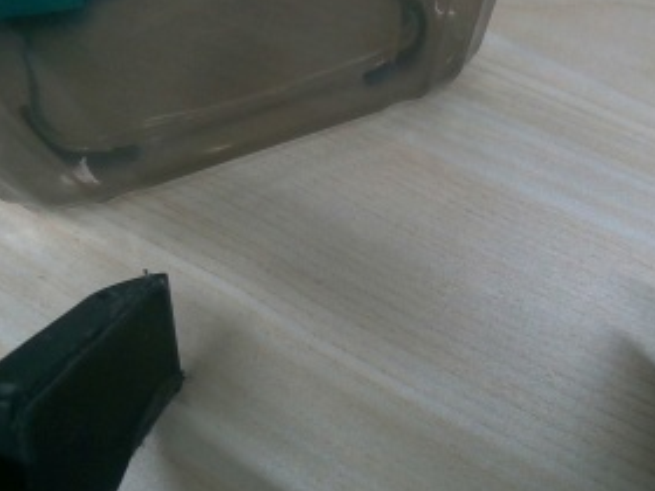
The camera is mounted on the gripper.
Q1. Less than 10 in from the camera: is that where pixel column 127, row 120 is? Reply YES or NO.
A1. YES

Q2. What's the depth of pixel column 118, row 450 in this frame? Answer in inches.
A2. About 2.7 in

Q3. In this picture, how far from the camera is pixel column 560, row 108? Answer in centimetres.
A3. About 12.4 cm

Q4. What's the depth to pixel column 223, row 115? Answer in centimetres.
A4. About 13.1 cm

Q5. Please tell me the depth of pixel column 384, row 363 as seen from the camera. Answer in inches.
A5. About 3.9 in

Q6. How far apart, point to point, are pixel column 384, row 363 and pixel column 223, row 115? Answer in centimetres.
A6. About 7.4 cm

